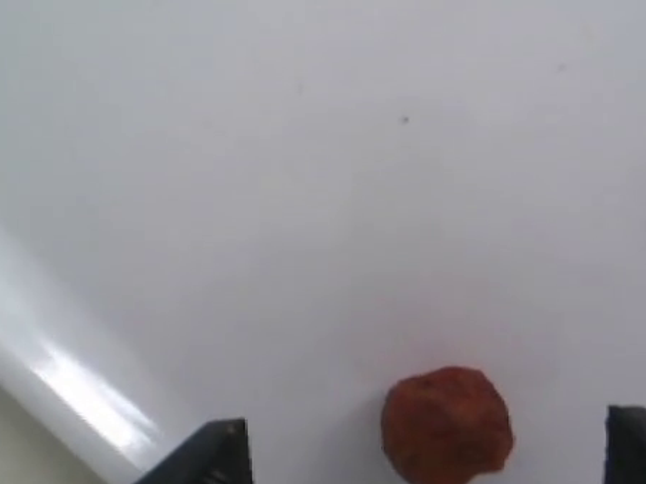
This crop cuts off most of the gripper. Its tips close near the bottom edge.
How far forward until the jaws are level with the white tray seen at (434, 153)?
3.6 centimeters.

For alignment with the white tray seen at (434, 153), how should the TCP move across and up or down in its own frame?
Right: 0.2 centimeters, then up: 4.6 centimeters.

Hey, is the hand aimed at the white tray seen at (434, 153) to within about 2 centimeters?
Nope.

